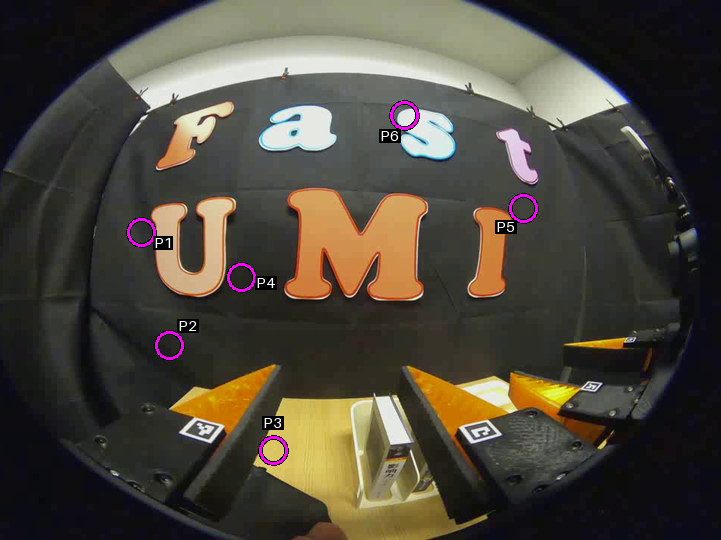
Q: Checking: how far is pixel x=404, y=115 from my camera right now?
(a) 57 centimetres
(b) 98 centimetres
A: a
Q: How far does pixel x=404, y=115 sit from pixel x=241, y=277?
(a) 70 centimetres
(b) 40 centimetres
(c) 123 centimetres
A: a
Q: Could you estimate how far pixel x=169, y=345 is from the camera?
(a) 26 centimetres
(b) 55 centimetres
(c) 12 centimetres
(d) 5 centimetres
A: b
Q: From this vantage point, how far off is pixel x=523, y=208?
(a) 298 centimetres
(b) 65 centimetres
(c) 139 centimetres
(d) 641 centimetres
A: b
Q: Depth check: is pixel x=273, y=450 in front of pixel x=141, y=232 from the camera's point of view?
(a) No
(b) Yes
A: b
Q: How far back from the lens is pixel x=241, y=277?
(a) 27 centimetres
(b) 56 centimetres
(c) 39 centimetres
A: b
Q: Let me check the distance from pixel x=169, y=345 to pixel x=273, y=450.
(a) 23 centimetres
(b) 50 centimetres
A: b
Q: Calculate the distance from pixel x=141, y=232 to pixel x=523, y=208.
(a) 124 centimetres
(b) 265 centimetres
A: a
